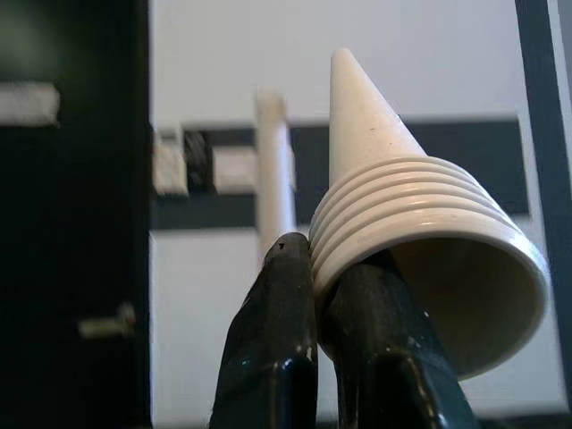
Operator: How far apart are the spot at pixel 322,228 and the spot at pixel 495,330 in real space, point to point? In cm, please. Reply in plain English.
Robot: Looks like 4.5 cm.
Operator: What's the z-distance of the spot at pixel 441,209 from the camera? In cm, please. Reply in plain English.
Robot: Approximately 6.7 cm.
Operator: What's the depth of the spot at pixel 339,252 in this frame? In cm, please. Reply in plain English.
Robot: Looks like 7.0 cm.
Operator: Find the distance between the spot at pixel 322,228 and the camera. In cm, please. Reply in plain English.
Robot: Approximately 8.1 cm.
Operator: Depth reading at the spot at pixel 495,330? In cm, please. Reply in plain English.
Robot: About 8.0 cm from the camera.
